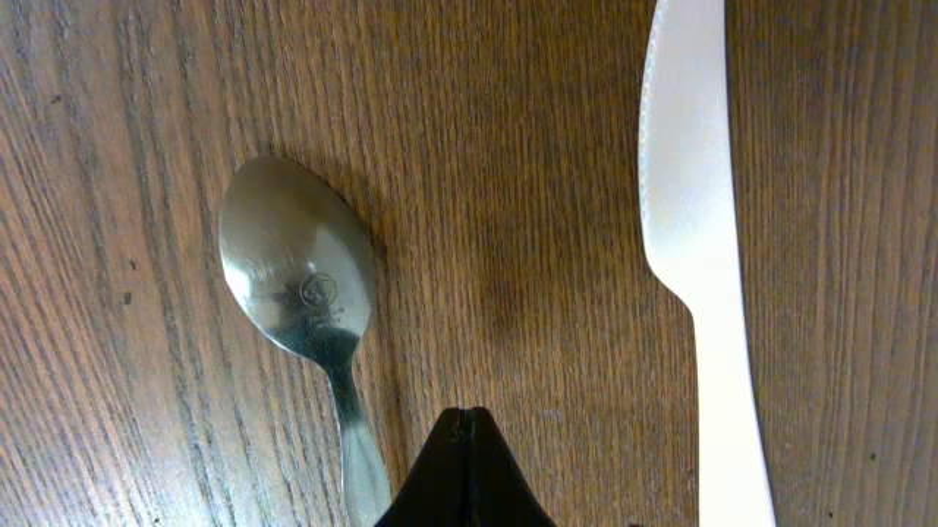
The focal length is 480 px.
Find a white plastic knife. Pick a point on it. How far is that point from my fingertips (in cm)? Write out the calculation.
Where the fingertips would meet: at (465, 433), depth ≈ 9.5 cm
White plastic knife: at (685, 170), depth ≈ 11.0 cm
Forward = object depth - fingertip depth = 11.0 - 9.5 = 1.5 cm
Right of the fingertips ≈ 5.1 cm
Down from the fingertips ≈ -5.6 cm
Distance = √(forward² + right² + down²) = √(1.5² + 5.1² + (-5.6)²) = 7.7 cm
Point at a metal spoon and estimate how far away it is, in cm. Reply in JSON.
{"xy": [298, 264], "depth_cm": 9.6}
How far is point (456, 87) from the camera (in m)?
0.101
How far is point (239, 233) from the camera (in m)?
0.093
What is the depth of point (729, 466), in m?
0.127
